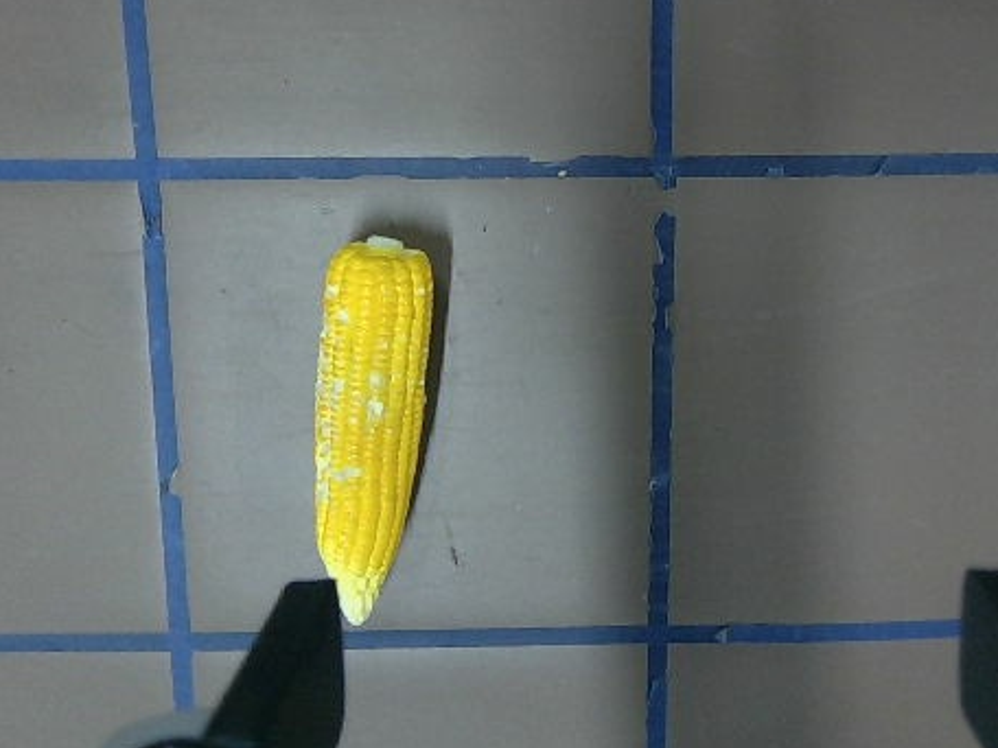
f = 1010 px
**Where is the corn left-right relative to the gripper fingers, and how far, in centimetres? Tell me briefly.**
Something like 9.8 cm left.

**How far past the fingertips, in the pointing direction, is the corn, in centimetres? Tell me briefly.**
The corn is 27.4 cm ahead.

